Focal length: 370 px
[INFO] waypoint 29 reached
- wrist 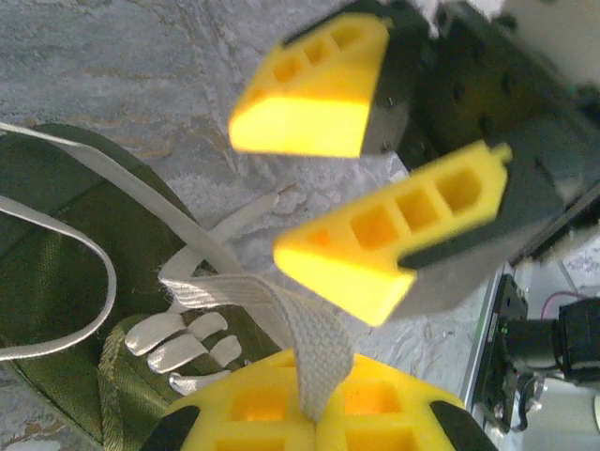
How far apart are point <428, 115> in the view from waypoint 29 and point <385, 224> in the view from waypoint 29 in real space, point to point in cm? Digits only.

7.2

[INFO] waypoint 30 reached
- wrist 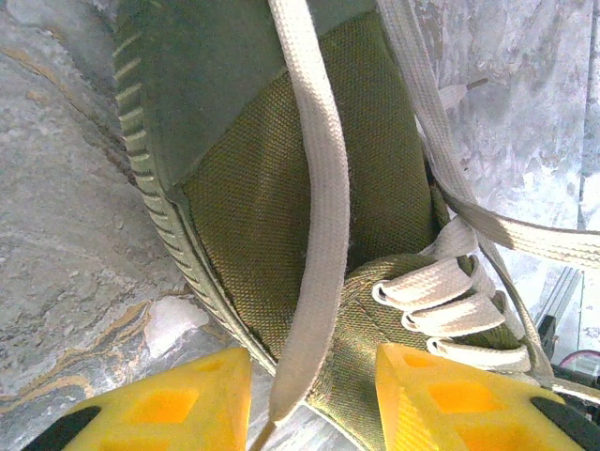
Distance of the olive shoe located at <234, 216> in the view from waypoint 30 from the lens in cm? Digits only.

9.2

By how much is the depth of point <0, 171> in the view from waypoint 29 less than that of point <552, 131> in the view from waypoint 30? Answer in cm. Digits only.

24.7

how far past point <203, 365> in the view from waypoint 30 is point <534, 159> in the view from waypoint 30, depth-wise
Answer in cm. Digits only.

28.4

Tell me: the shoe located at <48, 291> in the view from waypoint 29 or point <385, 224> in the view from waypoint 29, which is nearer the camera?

point <385, 224> in the view from waypoint 29

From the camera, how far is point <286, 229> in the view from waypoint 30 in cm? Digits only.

10.1

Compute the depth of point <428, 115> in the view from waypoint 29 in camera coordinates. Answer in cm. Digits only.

14.6

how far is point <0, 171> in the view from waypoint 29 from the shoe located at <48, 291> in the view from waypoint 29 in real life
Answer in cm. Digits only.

5.2

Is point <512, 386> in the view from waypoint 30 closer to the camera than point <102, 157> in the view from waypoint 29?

Yes

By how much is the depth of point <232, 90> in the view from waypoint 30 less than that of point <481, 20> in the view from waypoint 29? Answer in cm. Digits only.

3.3

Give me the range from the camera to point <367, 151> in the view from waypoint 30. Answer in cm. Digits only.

10.7

